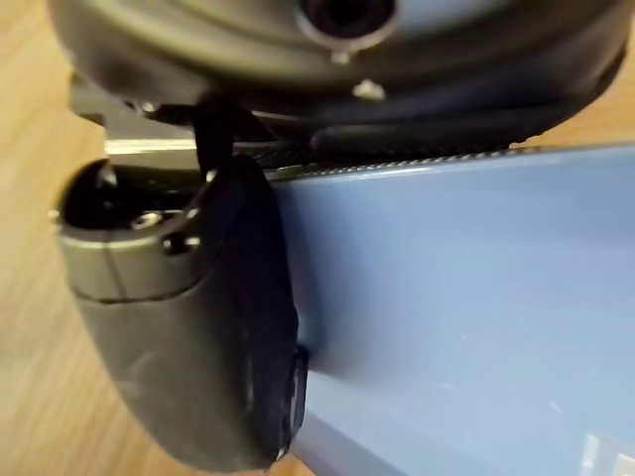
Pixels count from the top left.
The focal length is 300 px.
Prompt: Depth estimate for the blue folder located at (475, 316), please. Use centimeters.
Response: 5.9

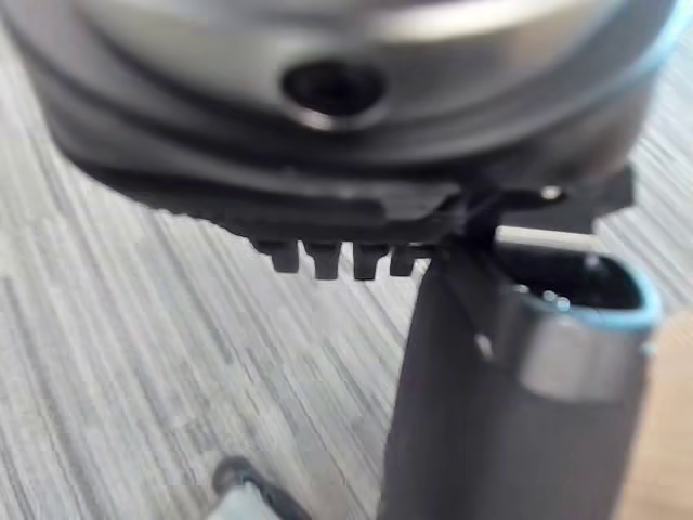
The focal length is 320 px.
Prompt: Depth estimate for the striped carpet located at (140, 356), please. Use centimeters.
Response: 53.8

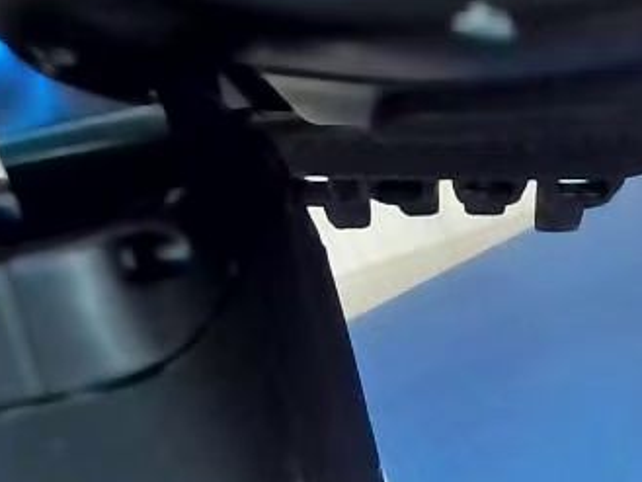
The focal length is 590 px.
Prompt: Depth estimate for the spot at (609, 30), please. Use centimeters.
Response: 4.8

